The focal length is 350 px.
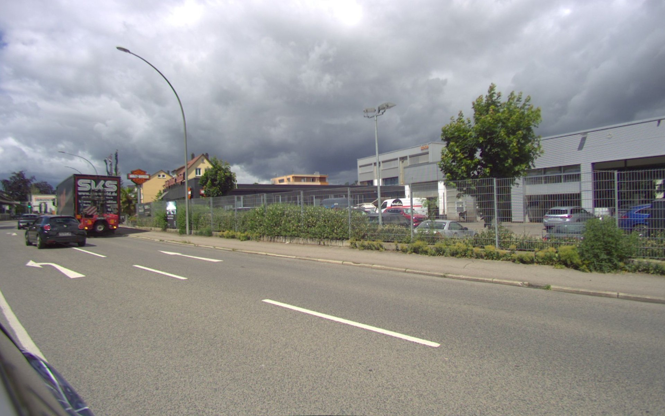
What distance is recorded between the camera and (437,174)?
129 feet

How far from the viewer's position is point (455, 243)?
10.3m

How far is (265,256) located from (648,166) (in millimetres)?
31598

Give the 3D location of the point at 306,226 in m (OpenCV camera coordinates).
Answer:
(-0.88, 0.76, 14.15)

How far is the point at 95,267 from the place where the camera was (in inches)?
373

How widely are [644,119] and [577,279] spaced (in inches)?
870

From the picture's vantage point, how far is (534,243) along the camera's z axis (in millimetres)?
8909

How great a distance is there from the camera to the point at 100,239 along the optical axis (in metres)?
20.9

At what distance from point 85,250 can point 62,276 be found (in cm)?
731

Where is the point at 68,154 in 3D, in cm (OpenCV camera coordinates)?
(-3168, -621, 4224)

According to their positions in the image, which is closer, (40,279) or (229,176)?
(40,279)

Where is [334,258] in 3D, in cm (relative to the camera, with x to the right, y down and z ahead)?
(23, 153, 1063)

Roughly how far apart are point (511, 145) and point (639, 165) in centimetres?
2557

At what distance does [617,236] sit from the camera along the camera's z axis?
297 inches

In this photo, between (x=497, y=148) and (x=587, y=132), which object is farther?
(x=587, y=132)

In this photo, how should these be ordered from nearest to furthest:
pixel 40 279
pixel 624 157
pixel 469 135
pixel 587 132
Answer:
pixel 40 279, pixel 469 135, pixel 624 157, pixel 587 132

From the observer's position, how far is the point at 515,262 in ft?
28.2

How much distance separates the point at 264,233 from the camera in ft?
52.3

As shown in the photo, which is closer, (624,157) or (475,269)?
(475,269)

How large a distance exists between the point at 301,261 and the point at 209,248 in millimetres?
5978

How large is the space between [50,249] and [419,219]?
609 inches

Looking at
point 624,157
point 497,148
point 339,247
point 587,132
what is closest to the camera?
point 497,148

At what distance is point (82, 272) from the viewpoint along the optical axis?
8.74 m
